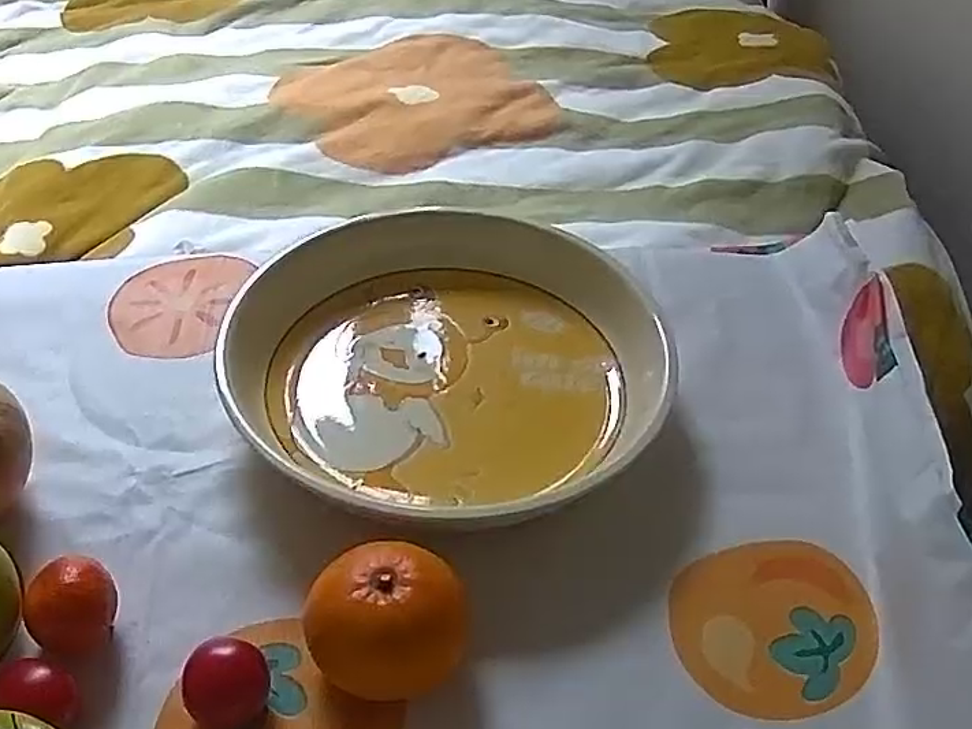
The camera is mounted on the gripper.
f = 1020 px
Prompt: From the camera's angle, does the red cherry tomato near (x=224, y=676) head right if it's pushed away from the large orange near (x=383, y=607)?
Response: No

Prompt: From the camera's view, to catch the large orange near (x=383, y=607) before it topples sideways into the red cherry tomato near (x=224, y=676), put the support on its right or left side?
Response: Left

